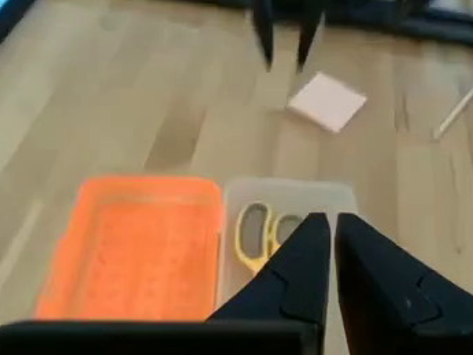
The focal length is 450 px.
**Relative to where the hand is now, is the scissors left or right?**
left

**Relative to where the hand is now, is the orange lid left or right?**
left

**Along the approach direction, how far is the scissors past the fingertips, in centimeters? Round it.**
30

